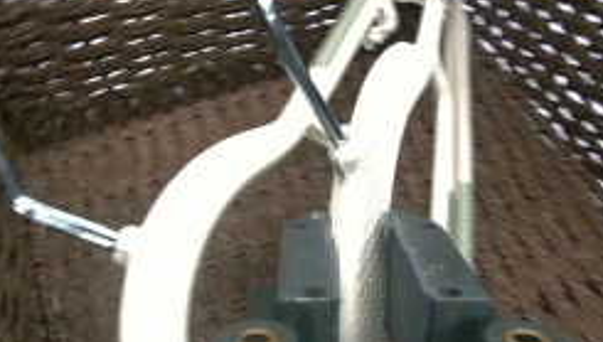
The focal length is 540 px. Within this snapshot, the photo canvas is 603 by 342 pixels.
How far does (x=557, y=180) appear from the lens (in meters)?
0.257

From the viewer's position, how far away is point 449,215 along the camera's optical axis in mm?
245

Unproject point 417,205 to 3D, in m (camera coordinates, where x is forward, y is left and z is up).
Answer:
(0.250, -0.055, -0.016)

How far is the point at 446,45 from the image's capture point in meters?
0.292

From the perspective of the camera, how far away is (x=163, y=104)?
0.292 metres

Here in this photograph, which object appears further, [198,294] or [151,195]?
[151,195]

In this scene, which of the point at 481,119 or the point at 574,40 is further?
the point at 481,119

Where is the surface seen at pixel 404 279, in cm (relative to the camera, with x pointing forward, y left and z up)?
(9.0, -1.8, -1.9)

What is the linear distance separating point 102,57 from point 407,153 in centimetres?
15.9

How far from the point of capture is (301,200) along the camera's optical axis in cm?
25.3

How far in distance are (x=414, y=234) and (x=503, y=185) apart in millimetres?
176

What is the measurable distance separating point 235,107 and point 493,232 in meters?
0.146

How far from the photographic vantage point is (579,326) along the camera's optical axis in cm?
21.5

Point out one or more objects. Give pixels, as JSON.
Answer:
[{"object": "cream plastic hanger", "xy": [360, 195]}]

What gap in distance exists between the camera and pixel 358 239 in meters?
0.104

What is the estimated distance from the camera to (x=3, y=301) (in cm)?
19.0

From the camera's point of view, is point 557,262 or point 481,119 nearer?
point 557,262

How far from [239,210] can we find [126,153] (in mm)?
70
